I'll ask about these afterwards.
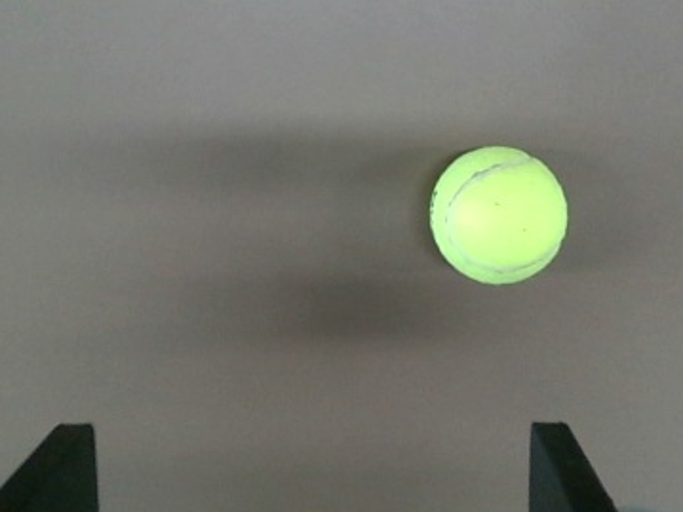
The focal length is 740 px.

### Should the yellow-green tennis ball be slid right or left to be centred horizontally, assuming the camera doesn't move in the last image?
left

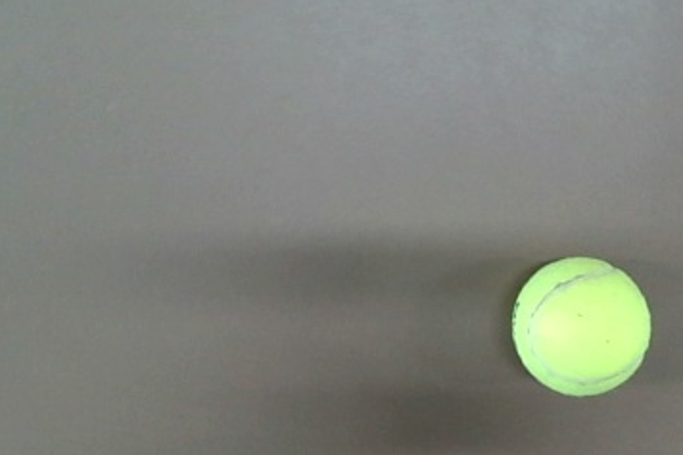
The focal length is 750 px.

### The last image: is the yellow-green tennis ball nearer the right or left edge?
right

